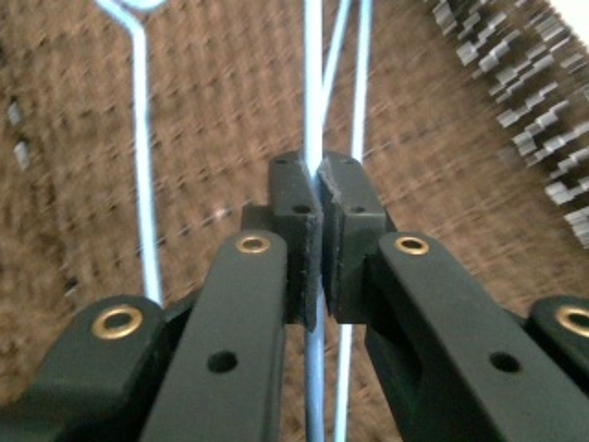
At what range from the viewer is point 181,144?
0.20 metres

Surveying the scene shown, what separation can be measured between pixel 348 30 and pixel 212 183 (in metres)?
0.13

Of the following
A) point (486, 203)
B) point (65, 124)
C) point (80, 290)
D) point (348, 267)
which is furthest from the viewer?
point (486, 203)

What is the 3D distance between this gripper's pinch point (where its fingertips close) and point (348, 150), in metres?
0.12

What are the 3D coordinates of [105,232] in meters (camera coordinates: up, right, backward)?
(-0.005, -0.086, -0.180)

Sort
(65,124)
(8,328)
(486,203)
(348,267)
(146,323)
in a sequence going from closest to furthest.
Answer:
(146,323), (348,267), (8,328), (65,124), (486,203)

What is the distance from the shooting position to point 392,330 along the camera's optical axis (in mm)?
81

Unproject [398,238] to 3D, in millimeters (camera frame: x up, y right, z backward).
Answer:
(-4, 21, -82)

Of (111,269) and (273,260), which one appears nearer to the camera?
(273,260)

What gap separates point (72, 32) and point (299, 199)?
0.19m

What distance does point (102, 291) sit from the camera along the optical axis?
0.565 ft

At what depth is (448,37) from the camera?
0.25m

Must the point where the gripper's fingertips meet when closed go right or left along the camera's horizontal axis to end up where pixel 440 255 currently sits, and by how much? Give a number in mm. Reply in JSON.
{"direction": "right", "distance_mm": 26}

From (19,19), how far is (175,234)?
0.15 metres

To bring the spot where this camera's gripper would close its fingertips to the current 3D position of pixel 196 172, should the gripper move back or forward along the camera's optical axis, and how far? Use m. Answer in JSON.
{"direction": "forward", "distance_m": 0.088}

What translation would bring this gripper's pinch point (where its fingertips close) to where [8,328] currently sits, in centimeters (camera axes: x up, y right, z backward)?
(-3.5, -8.2, -0.1)

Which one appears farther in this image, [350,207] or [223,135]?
[223,135]

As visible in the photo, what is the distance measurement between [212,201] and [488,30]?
7.03 inches

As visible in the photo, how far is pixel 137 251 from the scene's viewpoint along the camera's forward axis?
0.18 meters

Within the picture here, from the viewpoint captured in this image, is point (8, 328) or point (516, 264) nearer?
point (8, 328)

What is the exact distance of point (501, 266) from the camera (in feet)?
0.68

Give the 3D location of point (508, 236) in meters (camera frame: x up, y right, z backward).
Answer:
(-0.008, 0.114, -0.214)

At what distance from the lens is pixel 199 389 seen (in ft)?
0.16

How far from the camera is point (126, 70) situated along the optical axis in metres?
0.21

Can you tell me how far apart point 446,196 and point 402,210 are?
2.8 centimetres

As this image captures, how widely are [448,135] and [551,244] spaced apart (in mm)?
80

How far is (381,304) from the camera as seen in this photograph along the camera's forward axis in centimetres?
8.3
